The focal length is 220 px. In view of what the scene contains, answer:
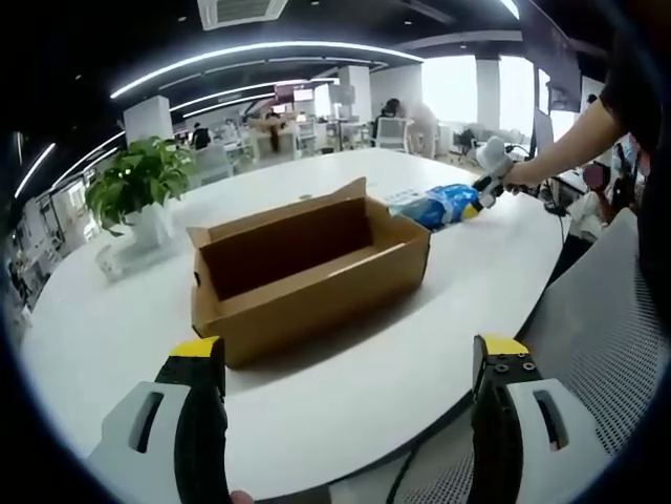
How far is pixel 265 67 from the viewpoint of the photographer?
13.462 ft

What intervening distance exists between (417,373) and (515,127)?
525.4 centimetres

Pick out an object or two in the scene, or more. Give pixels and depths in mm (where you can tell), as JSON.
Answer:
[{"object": "potted plant", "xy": [142, 190]}, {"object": "soft blue plastic pack", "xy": [440, 204], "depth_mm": 429}, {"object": "open brown cardboard shoe box", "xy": [304, 274], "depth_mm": 349}, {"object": "round white table", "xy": [440, 348], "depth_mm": 221}]

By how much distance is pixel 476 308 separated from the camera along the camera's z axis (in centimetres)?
26.0

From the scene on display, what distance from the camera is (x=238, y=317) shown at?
7.08 inches

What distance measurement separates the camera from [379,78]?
5.340 m

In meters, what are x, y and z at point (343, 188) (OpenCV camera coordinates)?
(-0.001, -0.115, 0.457)

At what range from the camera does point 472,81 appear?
11.275ft

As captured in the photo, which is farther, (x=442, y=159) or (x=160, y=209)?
(x=442, y=159)

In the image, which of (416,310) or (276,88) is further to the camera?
(276,88)

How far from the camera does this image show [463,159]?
4.122 metres

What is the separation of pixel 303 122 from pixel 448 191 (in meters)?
3.461

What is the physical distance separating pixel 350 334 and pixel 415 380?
97 millimetres

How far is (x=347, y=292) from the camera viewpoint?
233 millimetres

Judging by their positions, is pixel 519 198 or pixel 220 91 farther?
pixel 220 91

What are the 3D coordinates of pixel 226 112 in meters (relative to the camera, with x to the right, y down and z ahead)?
(-3.318, -3.700, 4.855)

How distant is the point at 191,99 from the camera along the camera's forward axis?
4038 millimetres

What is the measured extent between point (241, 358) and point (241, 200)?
1.948 feet
